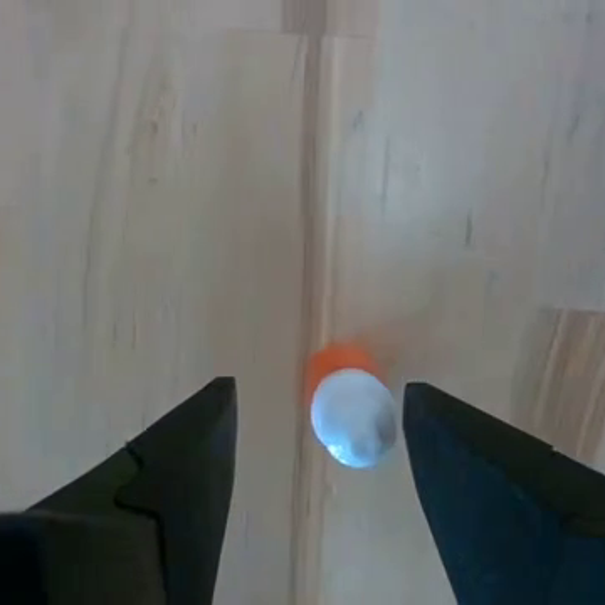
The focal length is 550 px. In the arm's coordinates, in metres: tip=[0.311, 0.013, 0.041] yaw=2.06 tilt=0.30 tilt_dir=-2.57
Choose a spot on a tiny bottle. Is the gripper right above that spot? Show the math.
Tiny bottle: pixel (350, 409)
Spot straight below the gripper: (320, 398)
Offset right in the picture ~ 0.006 m
Offset up in the picture ~ -0.002 m
Picture right, in the arm's axes = (cos(yaw), sin(yaw)) = (cos(2.06), sin(2.06)) = (-0.470, 0.883)
Picture up, in the arm's axes = (-sin(yaw), cos(yaw)) = (-0.883, -0.470)
Move = offset right * picture right + offset up * picture up = 0.006 * (-0.470, 0.883) + (-0.002) * (-0.883, -0.470) = (-0.001, 0.006) m
Target = tip + move = (0.311, 0.013) + (-0.001, 0.006) = (0.310, 0.019) m
Distance to move = sqrt((-0.001)**2 + 0.006**2) = 0.006 m
Lined up (within 0.02 m)? 0.006 < 0.02, so yes
